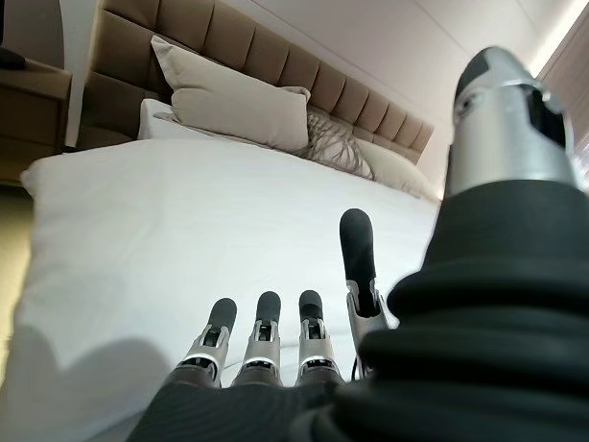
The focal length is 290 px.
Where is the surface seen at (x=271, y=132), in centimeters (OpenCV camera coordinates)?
(-8.9, -36.3, 120.2)

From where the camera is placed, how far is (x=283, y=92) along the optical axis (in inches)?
52.70

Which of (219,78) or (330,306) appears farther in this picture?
(219,78)

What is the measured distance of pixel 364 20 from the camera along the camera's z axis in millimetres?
1594

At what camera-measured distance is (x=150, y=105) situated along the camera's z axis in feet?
3.382

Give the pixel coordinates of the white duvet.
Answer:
(176, 244)

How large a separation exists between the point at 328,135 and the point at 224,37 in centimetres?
59.5

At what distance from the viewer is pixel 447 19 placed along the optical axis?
69.49 inches

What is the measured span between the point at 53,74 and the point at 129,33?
302 mm

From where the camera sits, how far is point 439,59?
1.923 meters

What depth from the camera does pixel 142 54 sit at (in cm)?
110.2

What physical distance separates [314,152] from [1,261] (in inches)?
42.80

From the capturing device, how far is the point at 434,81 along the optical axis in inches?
78.68

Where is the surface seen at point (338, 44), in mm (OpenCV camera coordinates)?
(238, -946, 1600)

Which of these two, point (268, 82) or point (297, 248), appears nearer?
point (297, 248)

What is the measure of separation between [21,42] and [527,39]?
9.184ft

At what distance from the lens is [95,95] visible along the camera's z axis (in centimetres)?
107.9

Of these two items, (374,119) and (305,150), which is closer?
(305,150)
